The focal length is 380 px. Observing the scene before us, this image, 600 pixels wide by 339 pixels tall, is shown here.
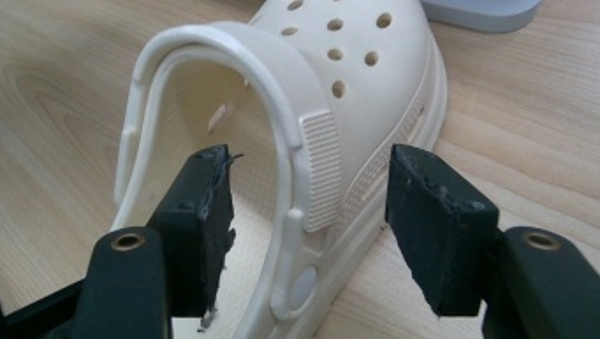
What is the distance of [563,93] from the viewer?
7.93 inches

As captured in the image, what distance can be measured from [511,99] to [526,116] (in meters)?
0.01

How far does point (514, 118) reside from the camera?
20.1 centimetres

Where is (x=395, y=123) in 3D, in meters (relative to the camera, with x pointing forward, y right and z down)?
(0.160, 0.039, -0.019)

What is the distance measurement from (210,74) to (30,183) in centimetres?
17.9

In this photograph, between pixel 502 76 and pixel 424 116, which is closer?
pixel 424 116

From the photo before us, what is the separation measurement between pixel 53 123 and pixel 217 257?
0.27 metres

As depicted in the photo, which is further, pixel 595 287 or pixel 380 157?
pixel 380 157

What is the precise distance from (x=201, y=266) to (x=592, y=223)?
0.571ft

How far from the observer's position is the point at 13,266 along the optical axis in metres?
0.23

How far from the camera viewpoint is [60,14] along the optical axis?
0.35 meters

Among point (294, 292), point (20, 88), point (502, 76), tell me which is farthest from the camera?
point (20, 88)

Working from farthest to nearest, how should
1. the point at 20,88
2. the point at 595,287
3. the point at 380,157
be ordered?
the point at 20,88
the point at 380,157
the point at 595,287

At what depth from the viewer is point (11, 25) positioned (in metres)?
0.36

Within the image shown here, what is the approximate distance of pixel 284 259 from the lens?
0.417ft

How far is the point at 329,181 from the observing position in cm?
12.4

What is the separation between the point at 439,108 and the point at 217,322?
15.0 centimetres

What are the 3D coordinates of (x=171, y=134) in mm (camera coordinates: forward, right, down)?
(160, -55, -15)

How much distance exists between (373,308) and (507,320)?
11.1cm

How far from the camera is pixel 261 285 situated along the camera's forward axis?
13.0cm

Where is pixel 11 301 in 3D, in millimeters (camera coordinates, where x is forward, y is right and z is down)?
(214, -167, 77)

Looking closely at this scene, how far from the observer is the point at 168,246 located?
0.07m

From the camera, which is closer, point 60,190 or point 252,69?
point 252,69
